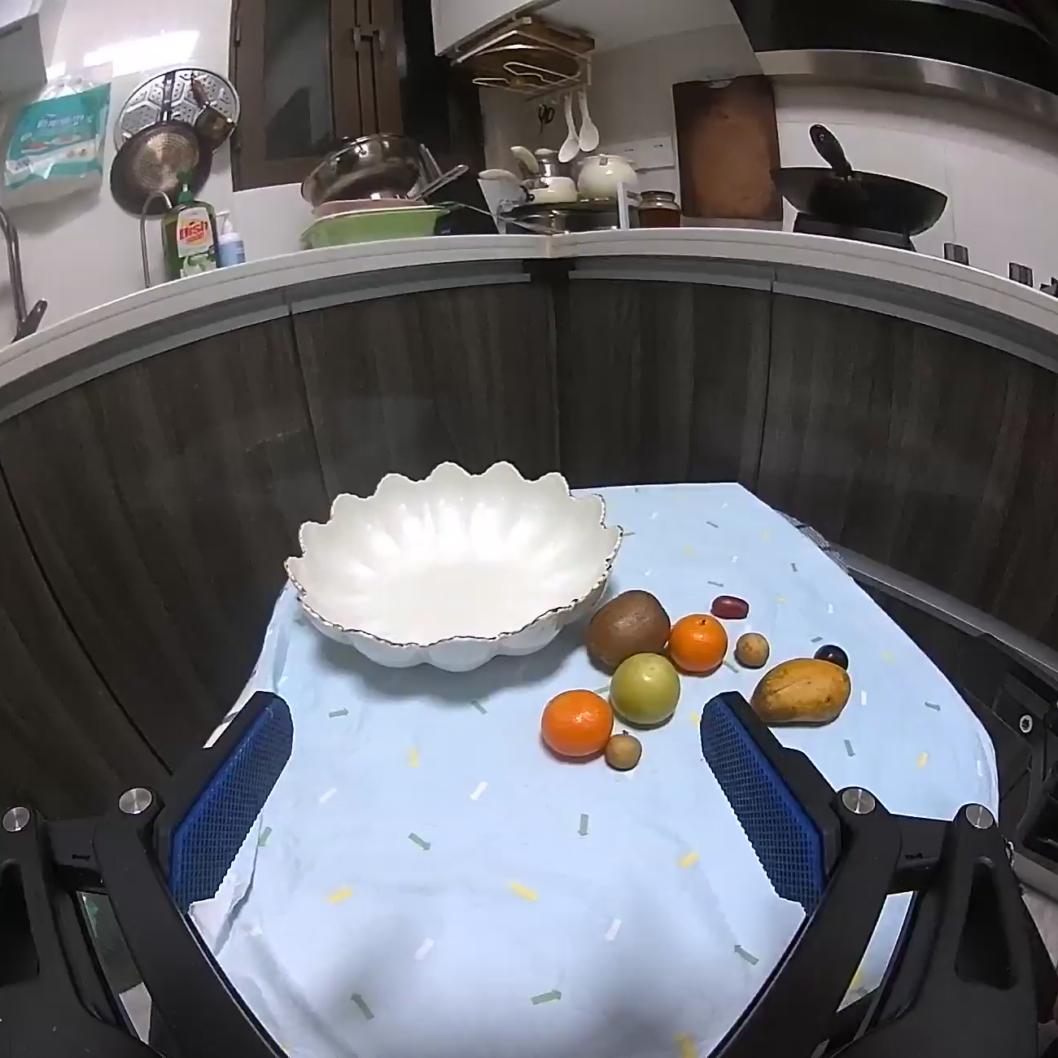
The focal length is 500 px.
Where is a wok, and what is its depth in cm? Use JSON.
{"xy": [838, 196], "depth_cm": 47.1}
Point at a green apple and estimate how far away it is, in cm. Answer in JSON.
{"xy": [644, 684], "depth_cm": 30.6}
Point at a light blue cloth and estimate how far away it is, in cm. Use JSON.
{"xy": [653, 920], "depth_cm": 19.8}
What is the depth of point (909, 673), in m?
0.30
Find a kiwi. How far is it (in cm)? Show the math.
Location: (631, 626)
Endpoints: (587, 643), (665, 613)
Span in pixels = sqrt((665 - 587)^2 + (643 - 613)^2) = 84 px
Actual span ≈ 6.3 cm
Depth = focal length * actual span / span in pixels = 500 * 6.3 / 84 = 37.5 cm
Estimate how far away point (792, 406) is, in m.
0.54
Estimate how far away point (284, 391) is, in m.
0.56
